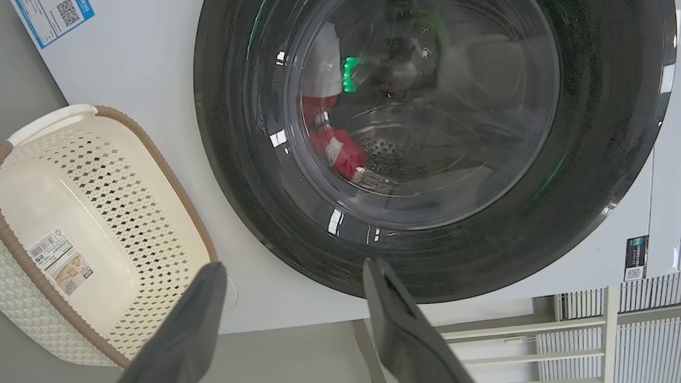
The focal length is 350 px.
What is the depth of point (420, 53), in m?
0.407
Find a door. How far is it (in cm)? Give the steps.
Location: (603, 99)
Edges: (199, 129), (659, 129)
Span in the image = 659 - 199 = 460 px
Real span ≈ 45.2 cm
Depth = focal length · real span / span in the image = 350 · 45.2 / 460 = 34.4 cm
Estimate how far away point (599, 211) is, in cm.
34.5
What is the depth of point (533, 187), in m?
0.376
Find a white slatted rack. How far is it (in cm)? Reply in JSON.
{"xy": [568, 375], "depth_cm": 157.9}
